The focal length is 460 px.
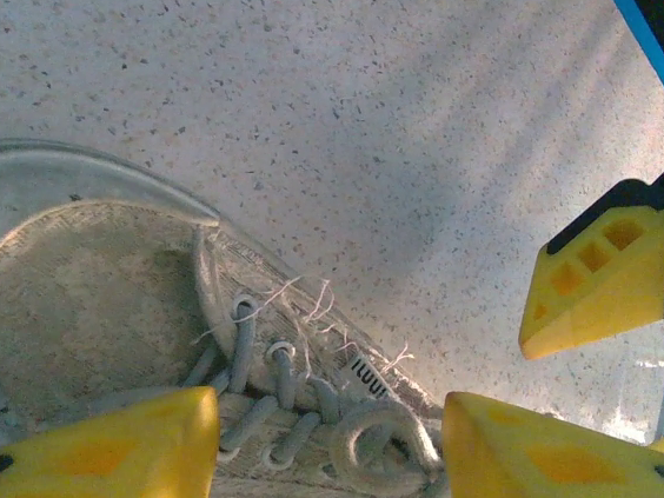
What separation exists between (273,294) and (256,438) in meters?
0.042

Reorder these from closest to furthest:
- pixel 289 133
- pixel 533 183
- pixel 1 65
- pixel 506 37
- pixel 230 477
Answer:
pixel 230 477 < pixel 1 65 < pixel 289 133 < pixel 533 183 < pixel 506 37

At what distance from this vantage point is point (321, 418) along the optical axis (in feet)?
0.410

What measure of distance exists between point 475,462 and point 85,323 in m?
0.105

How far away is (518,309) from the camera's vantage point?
0.280m

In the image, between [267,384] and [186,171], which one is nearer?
[267,384]

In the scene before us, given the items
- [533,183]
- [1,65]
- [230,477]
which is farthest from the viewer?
[533,183]

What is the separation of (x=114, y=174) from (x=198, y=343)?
0.053 m

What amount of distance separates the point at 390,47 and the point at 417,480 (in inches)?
9.03

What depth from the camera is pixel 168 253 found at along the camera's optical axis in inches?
5.37

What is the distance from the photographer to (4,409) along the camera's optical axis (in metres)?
0.101

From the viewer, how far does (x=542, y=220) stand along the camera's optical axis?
313mm

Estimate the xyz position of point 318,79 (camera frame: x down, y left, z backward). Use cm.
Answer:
(-8.6, 0.7, -23.2)

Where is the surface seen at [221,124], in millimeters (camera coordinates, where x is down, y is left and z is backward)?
(-54, 48, -198)

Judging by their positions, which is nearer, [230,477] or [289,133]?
[230,477]

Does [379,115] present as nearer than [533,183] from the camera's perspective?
Yes

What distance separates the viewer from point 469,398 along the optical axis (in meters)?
0.084

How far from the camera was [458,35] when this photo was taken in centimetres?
30.5

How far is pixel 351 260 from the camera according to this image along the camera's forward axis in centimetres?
22.0

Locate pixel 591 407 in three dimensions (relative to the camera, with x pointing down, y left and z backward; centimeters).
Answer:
(10.4, -17.0, -30.0)

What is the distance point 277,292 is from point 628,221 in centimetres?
12.1

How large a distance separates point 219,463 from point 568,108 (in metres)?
0.369

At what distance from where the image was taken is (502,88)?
0.321 meters
